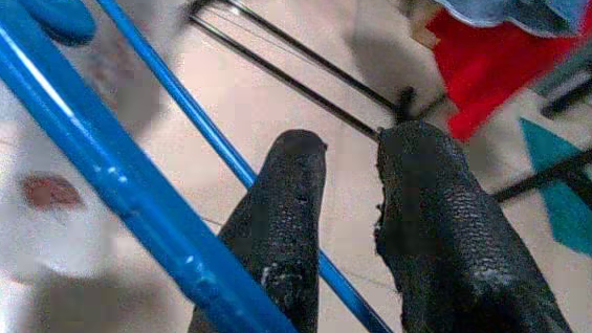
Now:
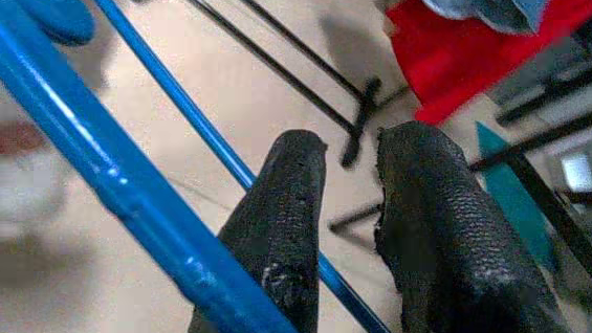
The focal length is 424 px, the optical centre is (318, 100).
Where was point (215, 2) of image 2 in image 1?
[238, 35]
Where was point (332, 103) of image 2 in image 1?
[365, 119]
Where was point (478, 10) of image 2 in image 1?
[510, 17]
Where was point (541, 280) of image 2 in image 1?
on the gripper
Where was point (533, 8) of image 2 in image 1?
[571, 9]
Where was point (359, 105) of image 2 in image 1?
[394, 118]
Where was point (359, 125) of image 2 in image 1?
hidden
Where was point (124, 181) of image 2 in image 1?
on the gripper
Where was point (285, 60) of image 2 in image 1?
[315, 83]
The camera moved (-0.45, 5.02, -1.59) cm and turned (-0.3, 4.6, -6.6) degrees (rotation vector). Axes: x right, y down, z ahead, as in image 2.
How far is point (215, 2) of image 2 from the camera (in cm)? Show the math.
Same point in image 1: (238, 35)
Lens distortion: small
With the camera's turn undone = (238, 35) rotated by (0.3, -4.6, 6.6) degrees = (210, 21)
Shift in y = 21 - 2 = 19 px
Pixels from centre = 21 - 100 = -79 px
Depth = (focal length * move down - pixels from centre * move ahead) / shift = (424 * 5.02 - (-79) * (-1.59)) / 19 = (2128.48 - 125.61) / 19 = 2002.87 / 19 = 105.4 cm
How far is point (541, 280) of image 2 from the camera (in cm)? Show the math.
Same point in image 1: it moves with the camera, so can't triangulate
Estimated depth: about 5.8 cm
